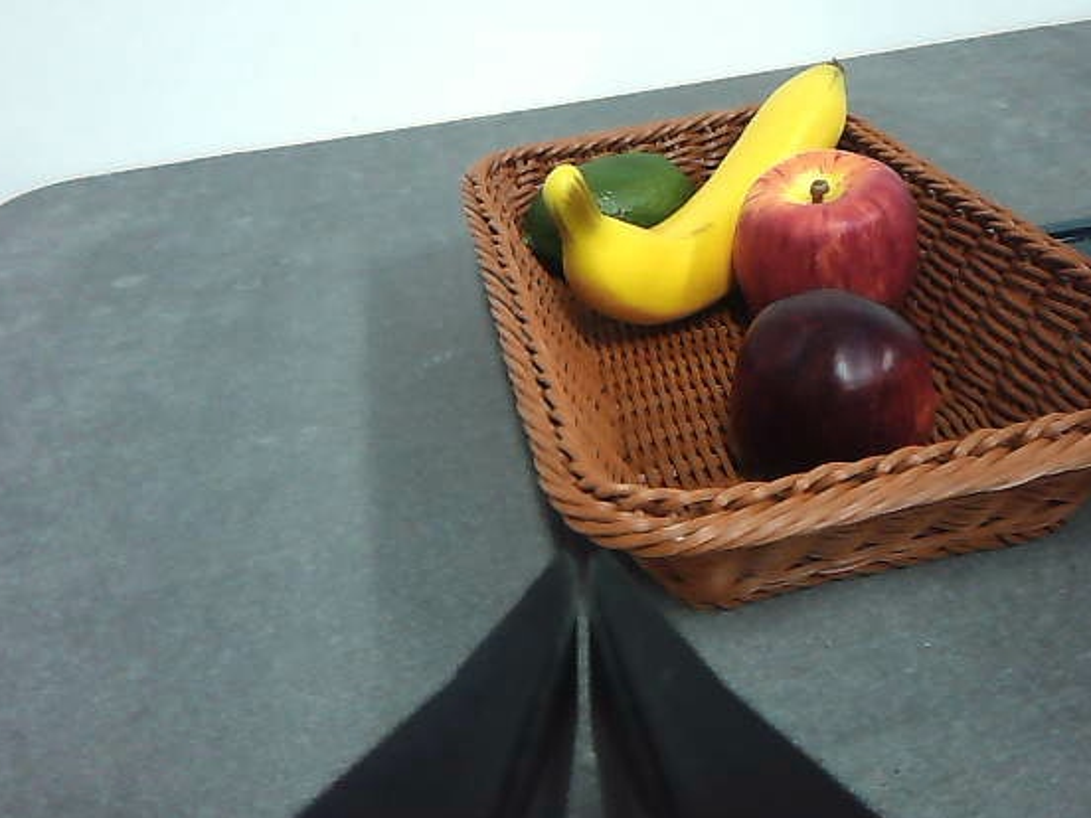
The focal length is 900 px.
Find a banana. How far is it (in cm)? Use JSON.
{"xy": [696, 218], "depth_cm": 38.2}
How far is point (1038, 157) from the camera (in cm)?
53.6
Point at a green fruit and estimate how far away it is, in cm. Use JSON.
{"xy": [621, 190], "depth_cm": 40.6}
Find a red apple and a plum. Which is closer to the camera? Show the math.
Red apple: pixel (825, 226), depth: about 32.3 cm
Plum: pixel (833, 382), depth: about 26.1 cm
Depths: 26.1 < 32.3
Closer to the camera: plum
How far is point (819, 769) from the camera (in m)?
0.07
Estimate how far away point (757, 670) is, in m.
0.25
